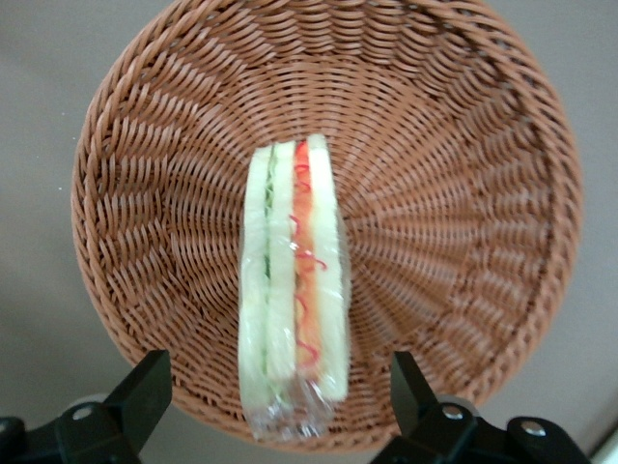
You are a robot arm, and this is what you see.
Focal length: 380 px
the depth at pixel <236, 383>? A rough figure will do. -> around 10in
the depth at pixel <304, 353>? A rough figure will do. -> around 6in
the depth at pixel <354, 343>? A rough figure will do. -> around 11in
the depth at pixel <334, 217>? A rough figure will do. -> around 8in
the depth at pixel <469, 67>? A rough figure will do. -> around 8in
